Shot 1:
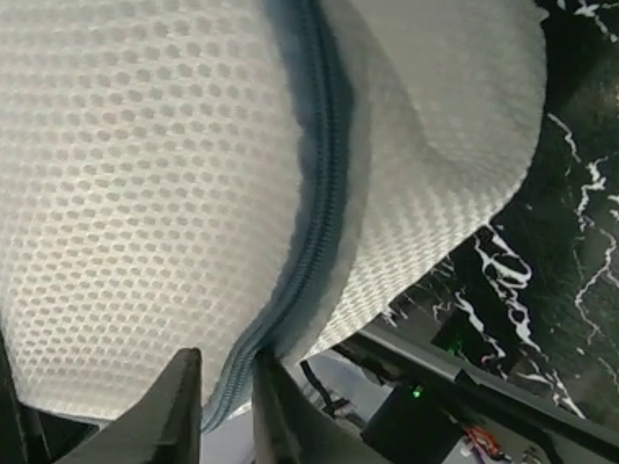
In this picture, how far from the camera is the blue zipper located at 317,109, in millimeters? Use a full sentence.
Relative to the camera, the blue zipper located at 317,109 sits at a depth of 124 mm.
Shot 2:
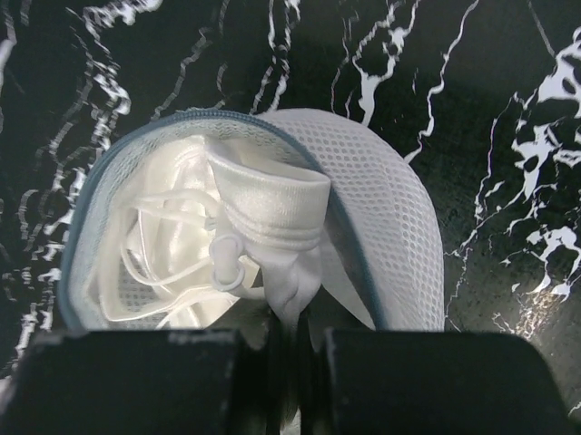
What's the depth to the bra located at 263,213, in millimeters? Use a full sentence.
Measured from the camera, the bra located at 263,213 is 99 mm away.
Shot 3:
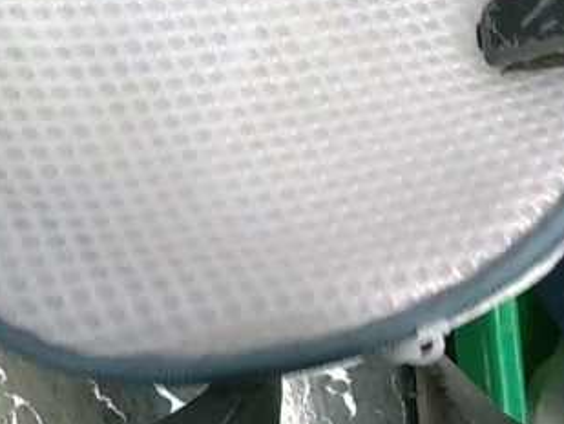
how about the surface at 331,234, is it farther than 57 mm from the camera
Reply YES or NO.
YES
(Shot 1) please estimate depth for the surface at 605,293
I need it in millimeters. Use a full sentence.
The surface at 605,293 sits 258 mm from the camera.
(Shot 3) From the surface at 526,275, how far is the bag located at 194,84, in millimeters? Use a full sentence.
The straight-line distance between the surface at 526,275 and the bag located at 194,84 is 67 mm.
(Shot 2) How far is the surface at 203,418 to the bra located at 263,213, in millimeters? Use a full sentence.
The 3D distance between the surface at 203,418 and the bra located at 263,213 comes to 72 mm.
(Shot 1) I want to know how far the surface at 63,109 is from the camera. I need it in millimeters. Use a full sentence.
Looking through the camera, the surface at 63,109 is about 134 mm away.
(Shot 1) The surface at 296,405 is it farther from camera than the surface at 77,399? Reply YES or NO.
NO
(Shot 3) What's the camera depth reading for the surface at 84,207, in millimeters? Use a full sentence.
Relative to the camera, the surface at 84,207 sits at a depth of 119 mm.
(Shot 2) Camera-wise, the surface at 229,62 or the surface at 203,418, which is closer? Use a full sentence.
Depth-wise, of the surface at 229,62 and the surface at 203,418, the nearer is the surface at 203,418.
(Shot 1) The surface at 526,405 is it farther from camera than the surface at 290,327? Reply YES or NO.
YES
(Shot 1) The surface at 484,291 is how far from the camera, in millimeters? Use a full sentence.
The depth of the surface at 484,291 is 328 mm.
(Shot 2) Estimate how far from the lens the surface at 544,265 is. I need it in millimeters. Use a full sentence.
Relative to the camera, the surface at 544,265 sits at a depth of 201 mm.
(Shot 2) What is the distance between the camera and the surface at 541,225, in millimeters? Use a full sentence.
The camera depth at the surface at 541,225 is 198 mm.
